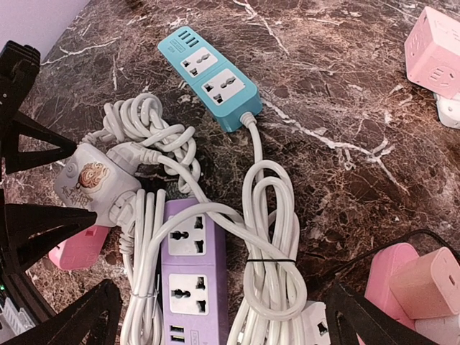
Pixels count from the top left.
Question: The pink block at x=77, y=253, left or right of the fingertips, and how much (cm)?
Answer: left by 14.0

Question: Which of the blue power strip at x=227, y=93 and the pink plug at x=425, y=285 sits nearer to my fingertips?
Answer: pink plug

Question: How far in front of the tool tip does the pink block at x=77, y=253 sit along the tool axis, ignoring sideways offset (cm)? Digits only.
Answer: 8.4

